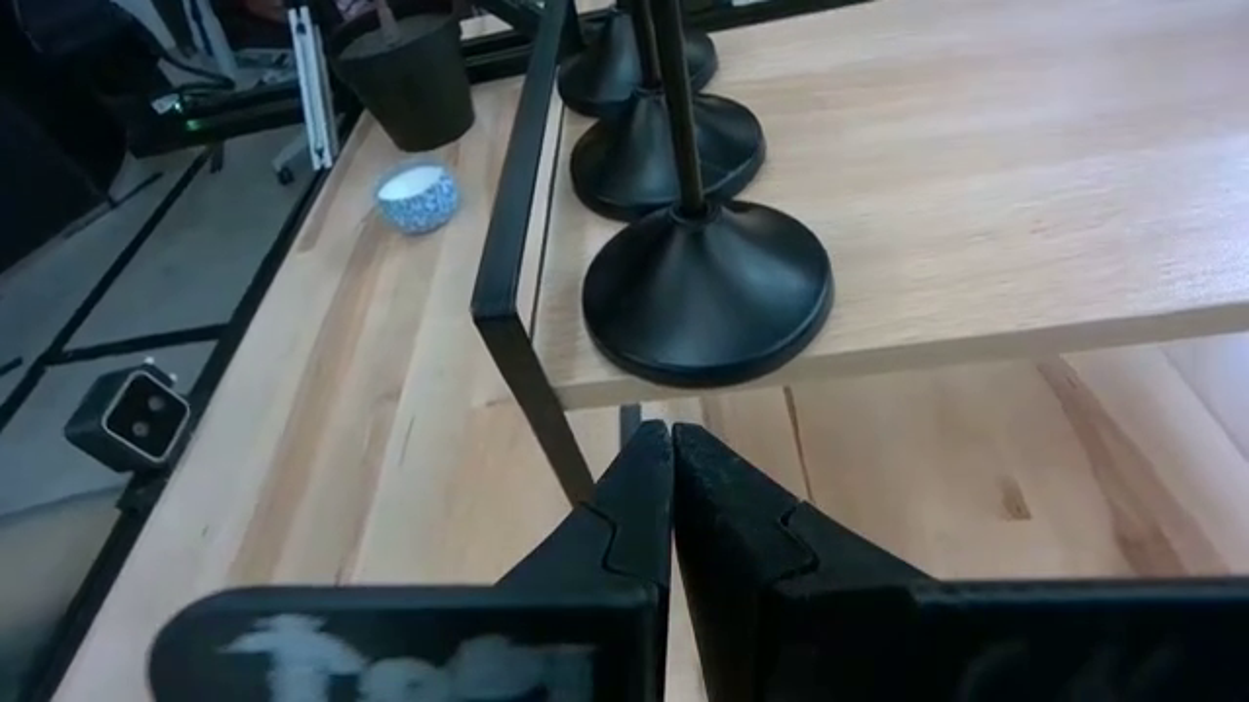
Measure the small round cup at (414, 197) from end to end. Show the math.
True span ~ 6.0 cm
Opposite edges: (383, 214), (454, 178)
Apparent span = sqrt((454 - 383)**2 + (214 - 178)**2) = 80 px
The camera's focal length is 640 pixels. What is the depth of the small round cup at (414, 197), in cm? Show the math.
Distance = focal length * true span / apparent span = 640 * 6.0 / 80 = 48.0 cm
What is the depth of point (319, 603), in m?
0.034
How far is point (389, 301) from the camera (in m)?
0.443
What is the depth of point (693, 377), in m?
0.156
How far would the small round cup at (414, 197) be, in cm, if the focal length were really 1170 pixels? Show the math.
Distance = focal length * true span / apparent span = 1170 * 6.0 / 80 = 87.8 cm
